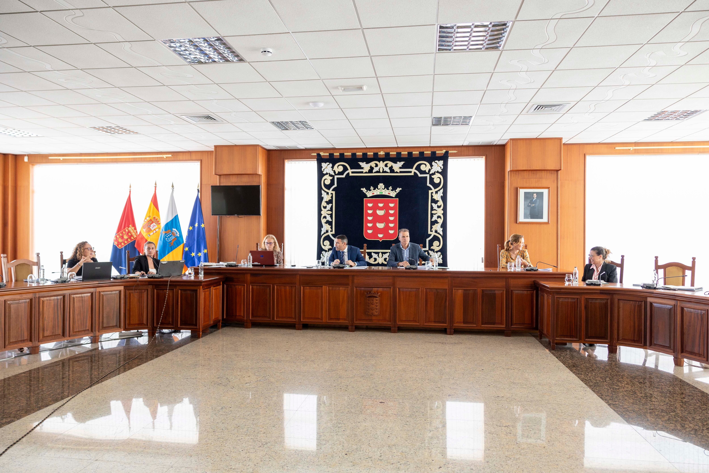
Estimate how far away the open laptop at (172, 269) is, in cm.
625.4
